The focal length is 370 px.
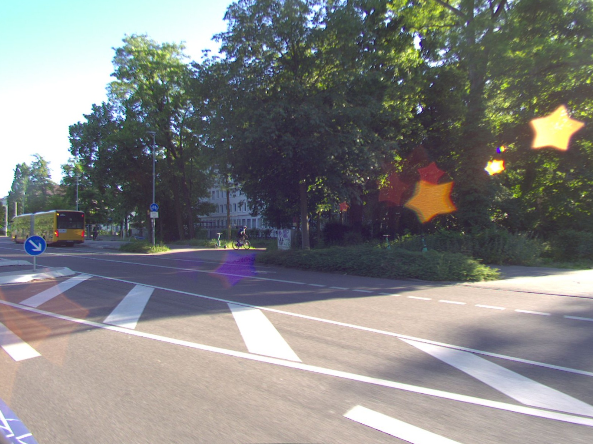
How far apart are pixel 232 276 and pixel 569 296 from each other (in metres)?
8.96

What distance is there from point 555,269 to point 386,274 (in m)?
6.78

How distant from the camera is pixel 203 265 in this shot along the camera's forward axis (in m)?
16.4

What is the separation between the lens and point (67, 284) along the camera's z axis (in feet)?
31.4

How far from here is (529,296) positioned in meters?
8.66

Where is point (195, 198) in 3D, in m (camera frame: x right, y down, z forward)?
(-11.99, -2.68, 43.35)

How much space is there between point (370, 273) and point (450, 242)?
6234 millimetres

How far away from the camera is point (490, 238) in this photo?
623 inches

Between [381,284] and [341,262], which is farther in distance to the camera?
[341,262]

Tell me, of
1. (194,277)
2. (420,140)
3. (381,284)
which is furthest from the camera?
(420,140)

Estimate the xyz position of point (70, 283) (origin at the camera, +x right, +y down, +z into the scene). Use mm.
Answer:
(-6018, 1586, 9662)

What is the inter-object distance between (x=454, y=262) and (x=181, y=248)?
24.0 m

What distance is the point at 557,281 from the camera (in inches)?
430

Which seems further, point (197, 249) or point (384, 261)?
point (197, 249)

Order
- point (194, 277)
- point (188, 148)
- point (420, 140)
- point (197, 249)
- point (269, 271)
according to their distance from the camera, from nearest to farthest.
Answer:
point (194, 277) < point (269, 271) < point (420, 140) < point (197, 249) < point (188, 148)

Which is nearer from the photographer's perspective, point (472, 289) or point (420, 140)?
point (472, 289)

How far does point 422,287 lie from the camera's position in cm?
1022

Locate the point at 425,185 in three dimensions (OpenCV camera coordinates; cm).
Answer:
(815, -222, 2361)

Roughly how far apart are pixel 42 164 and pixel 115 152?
61.7 metres

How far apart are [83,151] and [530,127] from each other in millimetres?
32923

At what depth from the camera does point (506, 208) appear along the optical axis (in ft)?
60.2

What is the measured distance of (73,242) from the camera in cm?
3325

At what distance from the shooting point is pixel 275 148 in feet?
47.8
